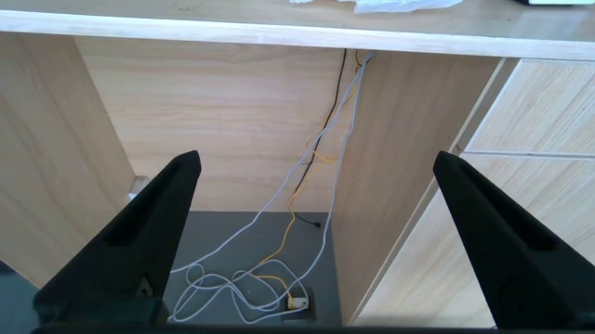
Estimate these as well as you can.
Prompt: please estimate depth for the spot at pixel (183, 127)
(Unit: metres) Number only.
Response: 0.977

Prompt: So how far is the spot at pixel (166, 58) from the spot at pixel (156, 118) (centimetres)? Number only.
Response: 20.9

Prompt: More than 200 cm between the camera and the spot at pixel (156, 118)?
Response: No.

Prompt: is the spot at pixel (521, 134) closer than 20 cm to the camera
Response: No.

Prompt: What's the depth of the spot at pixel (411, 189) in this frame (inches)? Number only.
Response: 21.1

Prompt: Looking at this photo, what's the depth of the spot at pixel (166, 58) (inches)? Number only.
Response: 32.1

